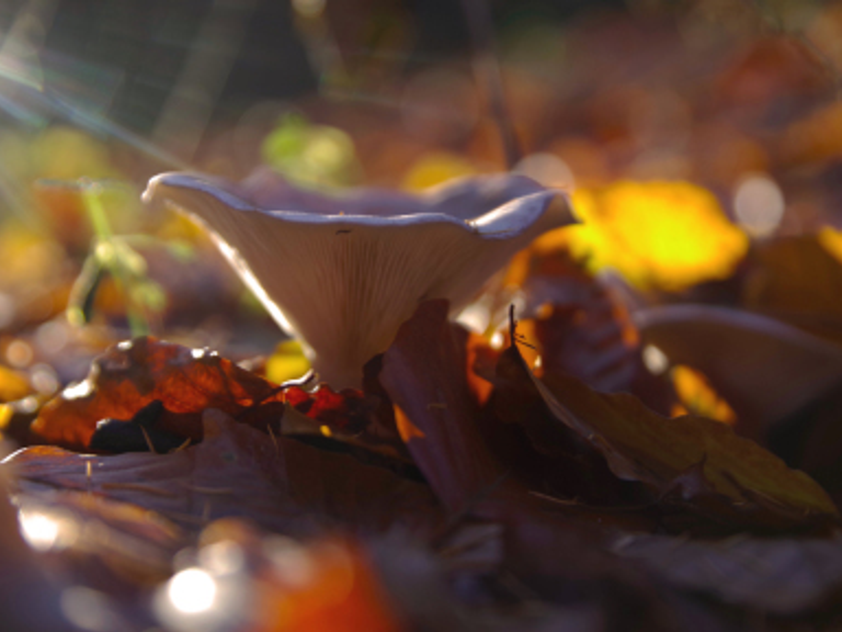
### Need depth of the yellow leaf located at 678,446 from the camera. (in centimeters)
About 14.1 centimetres from the camera.

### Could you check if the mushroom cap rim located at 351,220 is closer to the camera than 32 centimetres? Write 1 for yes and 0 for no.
1

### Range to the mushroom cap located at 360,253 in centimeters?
It's 15.7 centimetres away.

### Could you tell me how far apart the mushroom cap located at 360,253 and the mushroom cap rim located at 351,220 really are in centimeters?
They're about 1.7 centimetres apart.

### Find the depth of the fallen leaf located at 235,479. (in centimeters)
About 12.6 centimetres.

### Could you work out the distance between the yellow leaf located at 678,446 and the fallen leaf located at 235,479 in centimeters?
They're about 7.5 centimetres apart.

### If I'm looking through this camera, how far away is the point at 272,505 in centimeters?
The depth is 12.5 centimetres.

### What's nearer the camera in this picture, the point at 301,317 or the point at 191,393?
Closer: the point at 191,393

